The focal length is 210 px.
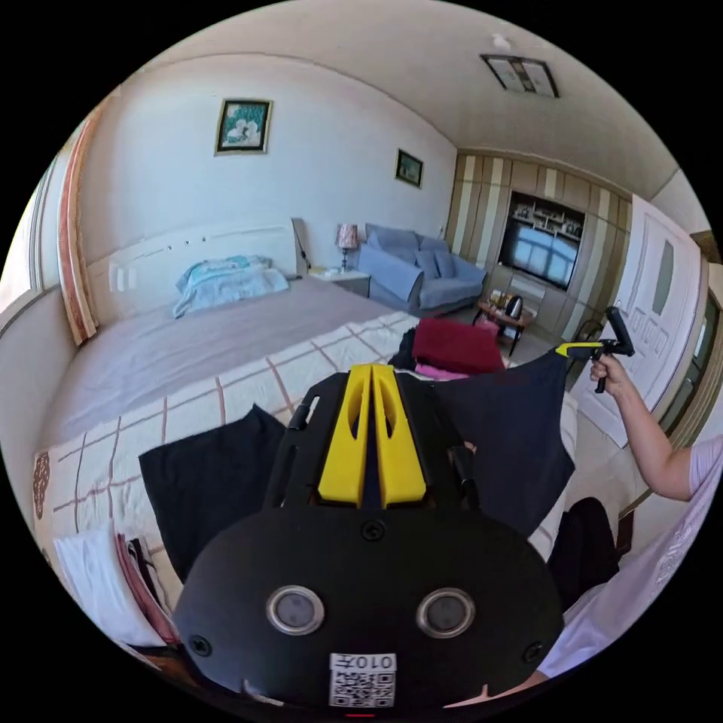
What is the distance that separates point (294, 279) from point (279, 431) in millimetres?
1485

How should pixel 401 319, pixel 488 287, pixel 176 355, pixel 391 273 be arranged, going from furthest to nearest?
1. pixel 488 287
2. pixel 391 273
3. pixel 401 319
4. pixel 176 355

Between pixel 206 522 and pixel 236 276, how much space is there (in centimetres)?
141.9

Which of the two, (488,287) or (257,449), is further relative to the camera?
(488,287)

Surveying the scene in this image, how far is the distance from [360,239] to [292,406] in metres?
2.14

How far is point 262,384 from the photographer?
0.57m

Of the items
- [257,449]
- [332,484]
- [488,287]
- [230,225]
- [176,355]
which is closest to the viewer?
[332,484]

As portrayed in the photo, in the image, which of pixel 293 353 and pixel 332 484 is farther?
pixel 293 353

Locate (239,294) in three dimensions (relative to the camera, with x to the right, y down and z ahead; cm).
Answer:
(-79.7, -48.3, 116.8)

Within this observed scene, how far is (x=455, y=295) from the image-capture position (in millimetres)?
2355

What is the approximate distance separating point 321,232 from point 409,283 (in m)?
1.01

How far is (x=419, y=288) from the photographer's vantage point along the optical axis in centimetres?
178.2

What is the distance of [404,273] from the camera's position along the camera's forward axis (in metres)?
1.71

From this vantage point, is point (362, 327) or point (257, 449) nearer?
point (257, 449)

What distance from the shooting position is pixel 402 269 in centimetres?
171.0

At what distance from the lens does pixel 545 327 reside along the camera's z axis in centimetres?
253.3

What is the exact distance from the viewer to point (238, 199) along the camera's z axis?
119.3cm

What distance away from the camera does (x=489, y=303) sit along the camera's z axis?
6.786ft

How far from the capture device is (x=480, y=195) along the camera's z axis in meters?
2.40

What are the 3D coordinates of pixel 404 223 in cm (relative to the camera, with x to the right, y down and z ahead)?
(55.0, -195.2, 240.4)

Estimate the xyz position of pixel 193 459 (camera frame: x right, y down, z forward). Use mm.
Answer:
(-299, 158, 277)

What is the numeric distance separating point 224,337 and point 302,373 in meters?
0.46

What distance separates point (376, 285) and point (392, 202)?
123.2 centimetres
